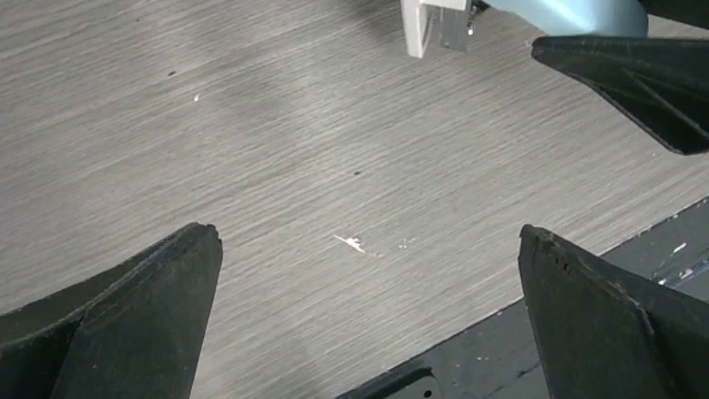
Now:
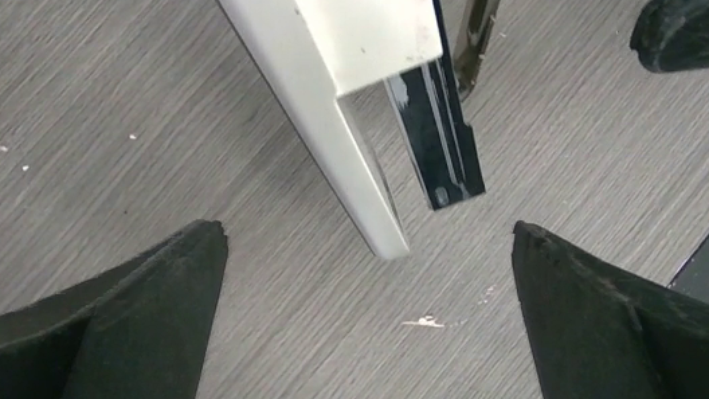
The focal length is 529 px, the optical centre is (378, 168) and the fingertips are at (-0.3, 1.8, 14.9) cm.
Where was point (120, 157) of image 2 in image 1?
out of view
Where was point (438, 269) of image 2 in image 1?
[383, 204]
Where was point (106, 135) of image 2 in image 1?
out of view
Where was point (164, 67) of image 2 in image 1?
out of view
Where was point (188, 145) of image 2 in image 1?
out of view
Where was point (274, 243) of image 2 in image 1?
[263, 118]
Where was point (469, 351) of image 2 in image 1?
[372, 280]
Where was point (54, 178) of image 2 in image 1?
out of view
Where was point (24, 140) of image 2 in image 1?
out of view
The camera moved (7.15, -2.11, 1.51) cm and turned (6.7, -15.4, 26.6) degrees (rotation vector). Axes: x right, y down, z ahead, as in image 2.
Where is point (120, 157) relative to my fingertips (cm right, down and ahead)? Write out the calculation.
Same point in image 1: out of view, so can't triangulate
Depth by eye: about 27.4 cm
Right of the camera: about -13.5 cm
Down from the camera: about -0.5 cm
Offset = (right, down, depth) - fingertips = (-13.5, -0.5, 27.4) - (-0.3, 1.8, 14.9) = (-13.2, -2.3, 12.5) cm
If I closed now, would that point be between the fingertips? no
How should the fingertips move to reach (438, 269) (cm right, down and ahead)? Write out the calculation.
Same point in image 1: (383, 204)
Lens distortion: small
Corrected for the turn = (383, 204) rotated by (-6.7, 15.4, -26.6) degrees = (557, 228)
Disparity in x = 557 - 438 = 119 px
Pixels from centre = 557 - 378 = 179 px
Depth = (focal length * move right - pixels from centre * move ahead) / disparity = (529 * 7.15 - 179 * 1.51) / 119 = (3782.35 - 270.29) / 119 = 3512.06 / 119 = 29.5 cm
Right of the camera = (x - centre x) * depth / focal length = (438 - 378) * 29.5 / 529 = 3.3 cm
Down from the camera = (y - centre y) * depth / focal length = (269 - 168) * 29.5 / 529 = 5.6 cm
Offset = (right, down, depth) - fingertips = (3.3, 5.6, 29.5) - (-0.3, 1.8, 14.9) = (3.6, 3.8, 14.6) cm
If I closed now, would that point be between the fingertips? no
